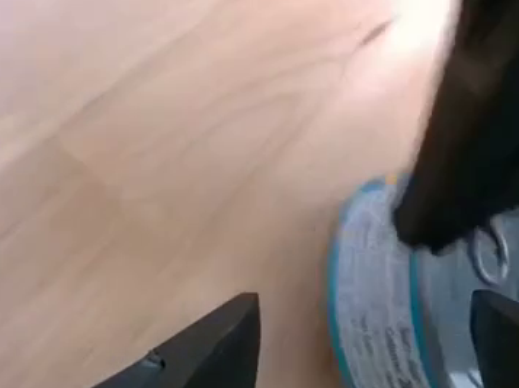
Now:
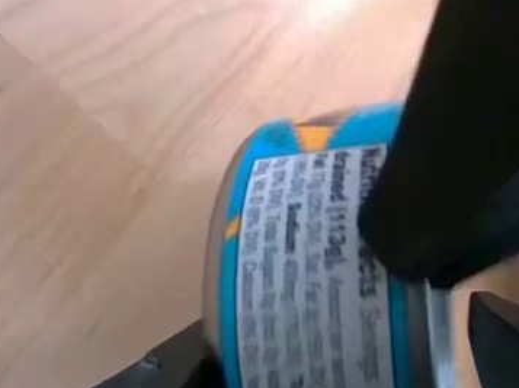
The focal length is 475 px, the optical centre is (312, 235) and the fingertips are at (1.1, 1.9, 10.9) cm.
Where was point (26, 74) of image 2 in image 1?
[77, 175]
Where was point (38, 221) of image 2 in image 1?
[83, 304]
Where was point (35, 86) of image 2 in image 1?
[84, 184]
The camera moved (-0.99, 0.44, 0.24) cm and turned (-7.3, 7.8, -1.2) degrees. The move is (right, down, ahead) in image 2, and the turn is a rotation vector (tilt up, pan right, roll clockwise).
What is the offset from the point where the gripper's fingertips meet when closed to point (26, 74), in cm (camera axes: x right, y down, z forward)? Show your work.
In image 1: (77, 175)
Lens distortion: small
With the camera's turn undone = (77, 175) rotated by (7.3, -7.8, 1.2) degrees = (-16, 98)
Disparity in x = -16 − 26 = -42 px
Pixels from centre = -16 − 312 = -328 px
Depth = (focal length × move right − pixels from centre × move ahead) ÷ disparity = (475 × (-0.99) − (-328) × 0.24) ÷ (-42) = (-470.25 − (-78.72)) ÷ (-42) = -391.53 ÷ (-42) = 9.3 cm
Right of the camera = (x − centre x) × depth ÷ focal length = (26 − 312) × 9.3 ÷ 475 = -5.6 cm
Down from the camera = (y − centre y) × depth ÷ focal length = (74 − 235) × 9.3 ÷ 475 = -3.2 cm
From the fingertips = (right, down, depth) − fingertips = (-5.6, -3.2, 9.3) − (1.1, 1.9, 10.9) = (-6.7, -5.1, -1.6) cm
Would the fingertips close on that exact spot? no
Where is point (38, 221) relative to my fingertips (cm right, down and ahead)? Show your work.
In image 1: (83, 304)
Lens distortion: small
With the camera's turn undone = (83, 304) rotated by (7.3, -7.8, 1.2) degrees = (-1, 240)
Disparity in x = -1 − 38 = -39 px
Pixels from centre = -1 − 312 = -313 px
Depth = (focal length × move right − pixels from centre × move ahead) ÷ disparity = (475 × (-0.99) − (-313) × 0.24) ÷ (-39) = (-470.25 − (-75.12)) ÷ (-39) = -395.13 ÷ (-39) = 10.1 cm
Right of the camera = (x − centre x) × depth ÷ focal length = (38 − 312) × 10.1 ÷ 475 = -5.8 cm
Down from the camera = (y − centre y) × depth ÷ focal length = (221 − 235) × 10.1 ÷ 475 = -0.3 cm
From the fingertips = (right, down, depth) − fingertips = (-5.8, -0.3, 10.1) − (1.1, 1.9, 10.9) = (-6.9, -2.2, -0.8) cm
Would the fingertips close on that exact spot? no
